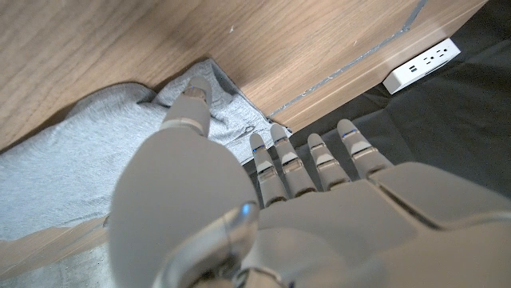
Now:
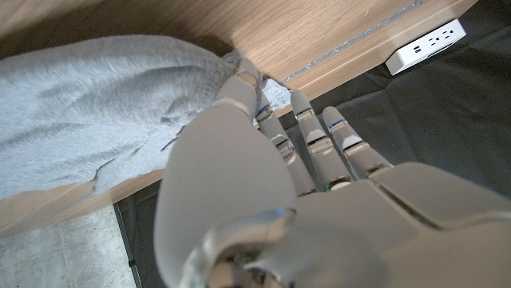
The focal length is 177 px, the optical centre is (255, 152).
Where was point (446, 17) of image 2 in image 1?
[438, 37]
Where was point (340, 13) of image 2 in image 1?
[328, 46]
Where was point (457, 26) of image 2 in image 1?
[450, 44]
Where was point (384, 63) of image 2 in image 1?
[381, 83]
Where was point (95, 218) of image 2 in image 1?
[99, 253]
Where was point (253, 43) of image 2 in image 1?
[244, 81]
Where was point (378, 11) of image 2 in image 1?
[366, 40]
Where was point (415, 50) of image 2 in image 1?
[411, 70]
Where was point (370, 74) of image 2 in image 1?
[369, 94]
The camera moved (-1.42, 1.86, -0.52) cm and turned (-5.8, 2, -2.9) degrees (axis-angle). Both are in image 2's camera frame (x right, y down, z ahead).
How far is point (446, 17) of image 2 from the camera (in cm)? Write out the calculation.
Same point in image 1: (438, 37)
Lens distortion: small, but non-square pixels can throw off triangulation
Depth ≈ 40.4 cm
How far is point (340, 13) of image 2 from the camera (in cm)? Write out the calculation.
Same point in image 1: (328, 46)
Lens distortion: small, but non-square pixels can throw off triangulation
Depth ≈ 23.5 cm
